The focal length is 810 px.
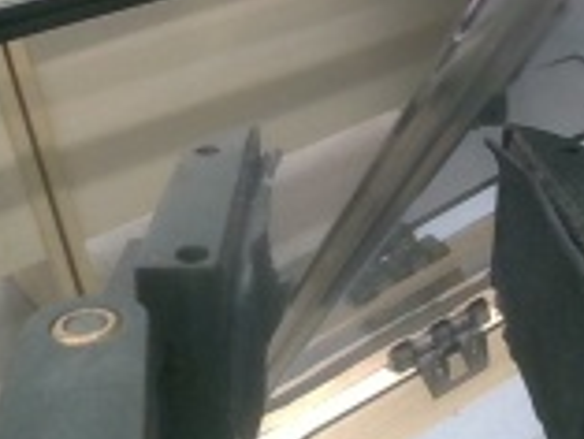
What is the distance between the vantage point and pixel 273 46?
149.0cm

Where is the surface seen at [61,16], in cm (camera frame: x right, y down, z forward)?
(-26.3, -23.3, 90.5)

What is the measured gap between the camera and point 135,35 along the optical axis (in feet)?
4.414

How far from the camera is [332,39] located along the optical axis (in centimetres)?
154.8

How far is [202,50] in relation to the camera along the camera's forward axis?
141.9 centimetres

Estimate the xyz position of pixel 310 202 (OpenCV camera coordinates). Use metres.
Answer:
(0.046, -0.044, 1.960)

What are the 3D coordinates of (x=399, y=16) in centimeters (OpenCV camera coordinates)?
(22.0, -41.4, 161.0)

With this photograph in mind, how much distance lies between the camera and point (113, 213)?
144.7 centimetres

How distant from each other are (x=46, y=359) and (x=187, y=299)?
14 mm

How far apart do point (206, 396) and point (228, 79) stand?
4.663ft

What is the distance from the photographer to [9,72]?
1.247 meters

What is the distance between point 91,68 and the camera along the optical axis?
1.327 metres

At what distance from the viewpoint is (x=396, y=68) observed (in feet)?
5.430

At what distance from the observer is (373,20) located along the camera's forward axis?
5.186ft

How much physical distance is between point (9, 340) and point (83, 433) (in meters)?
1.607
